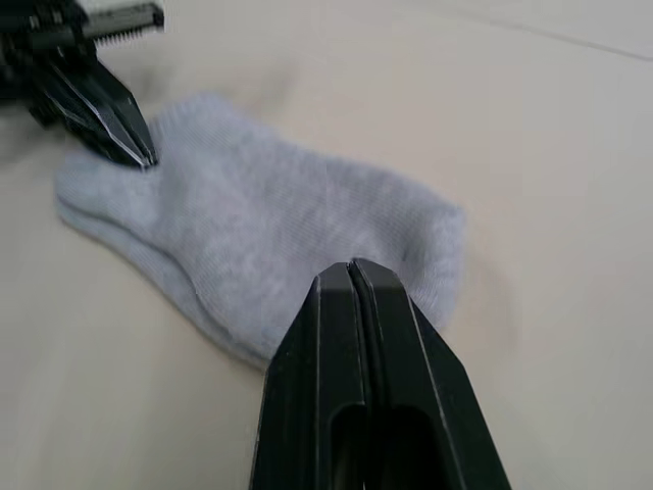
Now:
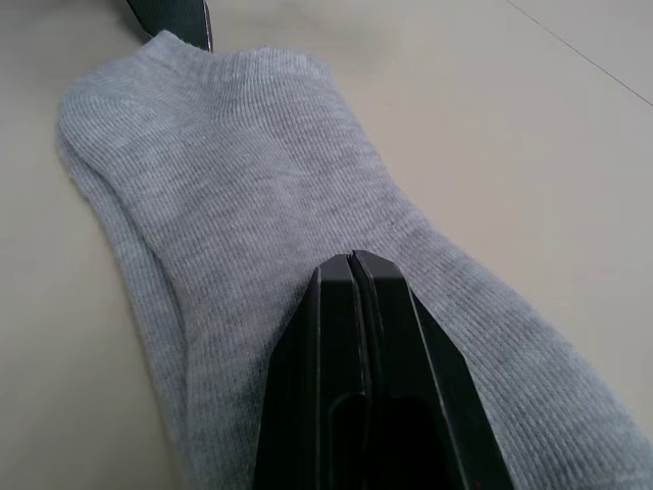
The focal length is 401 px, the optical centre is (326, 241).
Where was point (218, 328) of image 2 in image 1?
[209, 269]
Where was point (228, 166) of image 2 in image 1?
[181, 185]
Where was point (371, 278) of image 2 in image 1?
on the gripper
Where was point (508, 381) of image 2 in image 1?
[386, 227]
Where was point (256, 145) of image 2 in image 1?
[194, 166]
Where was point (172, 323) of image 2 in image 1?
[184, 286]
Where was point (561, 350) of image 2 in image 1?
[411, 197]
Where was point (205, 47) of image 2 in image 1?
[138, 122]
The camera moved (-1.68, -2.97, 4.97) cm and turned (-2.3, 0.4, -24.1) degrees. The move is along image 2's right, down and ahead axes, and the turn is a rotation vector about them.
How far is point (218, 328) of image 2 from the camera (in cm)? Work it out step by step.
Match in image 1: (209, 269)
Lens distortion: small
Without the rotation = (209, 269) rotated by (2.3, -0.4, 24.1) degrees = (208, 202)
Shift in y = 202 − 328 = -126 px
Pixels from centre = 202 − 241 = -39 px
Depth = (focal length × move down − pixels from centre × move ahead) ÷ shift = (401 × (-2.97) − (-39) × 4.97) ÷ (-126) = (-1190.97 − (-193.83)) ÷ (-126) = -997.14 ÷ (-126) = 7.9 cm
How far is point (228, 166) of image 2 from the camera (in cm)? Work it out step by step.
Match in image 1: (181, 185)
Lens distortion: small
Without the rotation = (181, 185) rotated by (2.3, -0.4, 24.1) degrees = (216, 113)
Shift in y = 113 − 166 = -53 px
Pixels from centre = 113 − 241 = -128 px
Depth = (focal length × move down − pixels from centre × move ahead) ÷ shift = (401 × (-2.97) − (-128) × 4.97) ÷ (-53) = (-1190.97 − (-636.16)) ÷ (-53) = -554.81 ÷ (-53) = 10.5 cm
